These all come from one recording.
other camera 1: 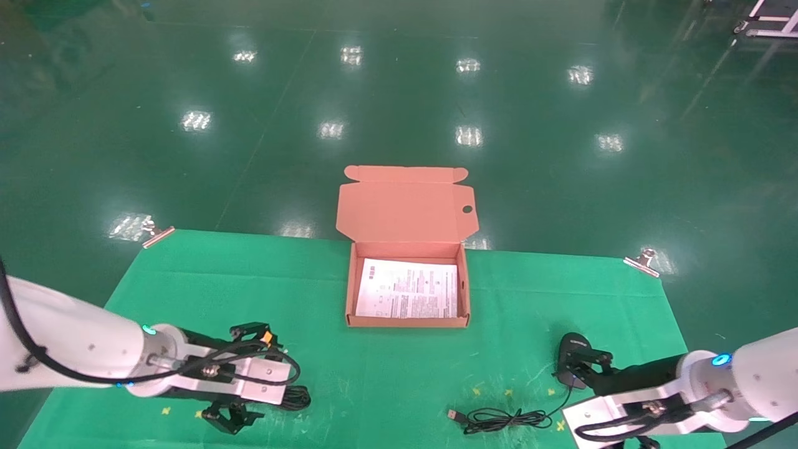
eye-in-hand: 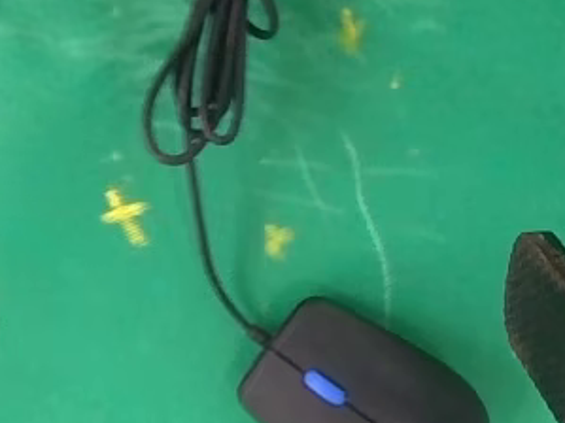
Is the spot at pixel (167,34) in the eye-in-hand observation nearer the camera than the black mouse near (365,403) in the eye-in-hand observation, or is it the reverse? The spot at pixel (167,34) in the eye-in-hand observation.
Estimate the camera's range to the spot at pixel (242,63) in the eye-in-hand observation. Roughly 0.248 m.
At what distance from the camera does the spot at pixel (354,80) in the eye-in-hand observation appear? Roughly 0.292 m.
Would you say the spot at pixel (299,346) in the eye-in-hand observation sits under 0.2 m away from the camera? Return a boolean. False
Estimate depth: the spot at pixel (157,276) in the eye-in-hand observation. Roughly 0.283 m.
